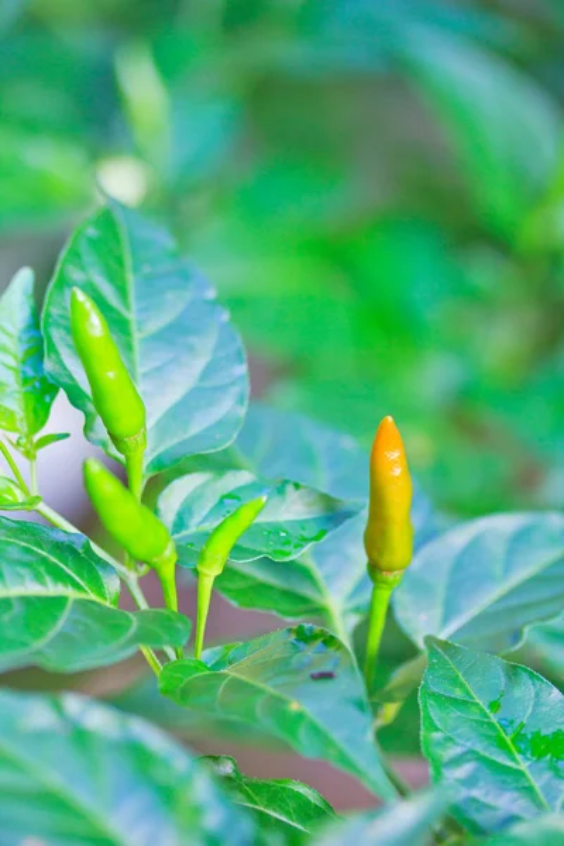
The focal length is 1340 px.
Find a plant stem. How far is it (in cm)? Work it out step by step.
Pixel: (375, 628)
Edge pixels: (368, 690), (382, 584)
Apparent span = sqrt((382 - 368)^2 + (690 - 584)^2) = 107 px
Real span ≈ 2.1 cm
Depth = focal length * real span / apparent span = 1340 * 2.1 / 107 = 26.3 cm
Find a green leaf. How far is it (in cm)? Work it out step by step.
Pixel: (151, 336)
Edge pixels: (86, 220), (213, 449)
Apparent span = sqrt((213 - 86)^2 + (449 - 220)^2) = 262 px
Real span ≈ 5.3 cm
Depth = focal length * real span / apparent span = 1340 * 5.3 / 262 = 27.1 cm
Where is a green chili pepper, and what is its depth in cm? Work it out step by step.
Pixel: (107, 375)
Edge pixels: (74, 288), (136, 451)
Apparent span = sqrt((136 - 74)^2 + (451 - 288)^2) = 174 px
Real span ≈ 3.0 cm
Depth = focal length * real span / apparent span = 1340 * 3.0 / 174 = 23.1 cm
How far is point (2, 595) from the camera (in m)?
0.227
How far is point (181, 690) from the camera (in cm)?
23.6
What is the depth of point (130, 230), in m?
0.278
